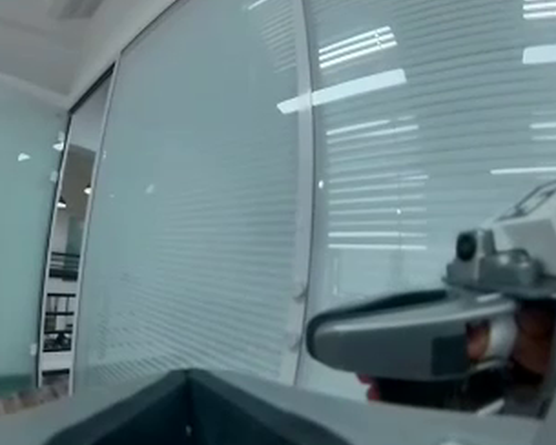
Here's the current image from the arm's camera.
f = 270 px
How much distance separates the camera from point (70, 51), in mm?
Around 1719 mm.

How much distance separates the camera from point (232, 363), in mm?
Around 572 mm.

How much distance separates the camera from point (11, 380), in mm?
Around 1118 mm.

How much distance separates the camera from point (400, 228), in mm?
Around 487 mm.

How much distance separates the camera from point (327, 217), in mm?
Around 546 mm.

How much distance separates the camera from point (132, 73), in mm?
Around 1116 mm.

